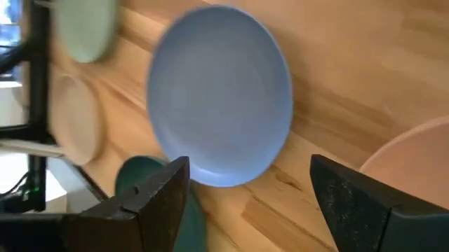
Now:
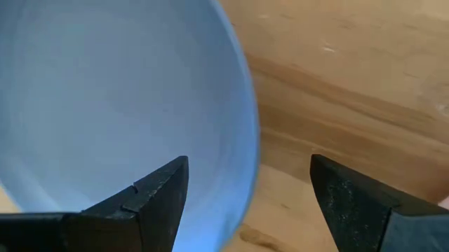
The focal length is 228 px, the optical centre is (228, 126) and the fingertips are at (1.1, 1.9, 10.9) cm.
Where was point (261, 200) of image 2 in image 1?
[290, 154]
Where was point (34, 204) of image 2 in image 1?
[162, 140]
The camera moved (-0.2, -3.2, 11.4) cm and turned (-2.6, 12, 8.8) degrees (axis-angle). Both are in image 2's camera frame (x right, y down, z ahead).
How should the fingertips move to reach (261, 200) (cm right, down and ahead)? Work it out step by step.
Match in image 1: (290, 154)
Lens distortion: small
Without the rotation = (290, 154) rotated by (2.6, -12, -8.8) degrees = (243, 137)
Shift in y = 137 - 200 = -63 px
Pixels from centre = 137 - 126 = 11 px
Depth = (focal length · move down - pixels from centre · move ahead) / shift = (228 · (-3.2) - 11 · 11.4) / (-63) = (-729.6 - 125.4) / (-63) = -855 / (-63) = 13.6 cm
Right of the camera = (x - centre x) · depth / focal length = (261 - 228) · 13.6 / 228 = 2.0 cm
Down from the camera = (y - centre y) · depth / focal length = (200 - 126) · 13.6 / 228 = 4.4 cm
Offset = (right, down, depth) - fingertips = (2.0, 4.4, 13.6) - (1.1, 1.9, 10.9) = (0.9, 2.5, 2.7) cm
Is that point where the fingertips would close? no
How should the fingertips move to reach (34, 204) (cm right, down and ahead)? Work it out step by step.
Match in image 1: (162, 140)
Lens distortion: small
Without the rotation = (162, 140) rotated by (2.6, -12, -8.8) degrees = (109, 145)
Shift in x = 109 - 34 = 75 px
Pixels from centre = 109 - 228 = -119 px
Depth = (focal length · move right - pixels from centre · move ahead) / shift = (228 · (-0.2) - (-119) · 11.4) / 75 = (-45.6 - (-1356.6)) / 75 = 1311 / 75 = 17.5 cm
Right of the camera ≈ -15.1 cm
Down from the camera ≈ 6.1 cm
Offset = (right, down, depth) - fingertips = (-15.1, 6.1, 17.5) - (1.1, 1.9, 10.9) = (-16.2, 4.2, 6.6) cm
Is that point where the fingertips would close? no
